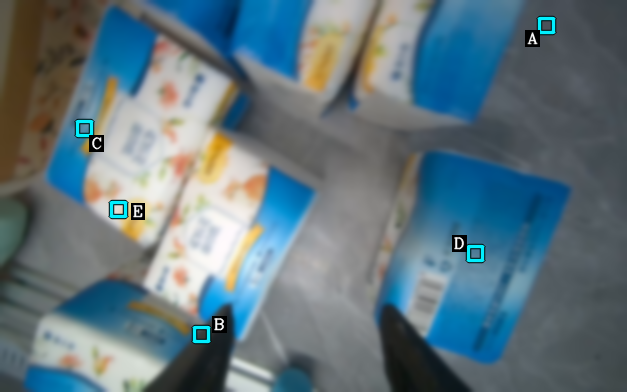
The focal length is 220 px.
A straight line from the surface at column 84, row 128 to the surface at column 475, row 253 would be 28 cm long.
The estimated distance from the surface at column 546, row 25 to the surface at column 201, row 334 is 32 cm.
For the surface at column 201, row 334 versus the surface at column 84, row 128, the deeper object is the surface at column 84, row 128.
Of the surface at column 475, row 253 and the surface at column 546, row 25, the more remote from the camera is the surface at column 546, row 25.
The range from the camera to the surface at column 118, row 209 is 16 cm.
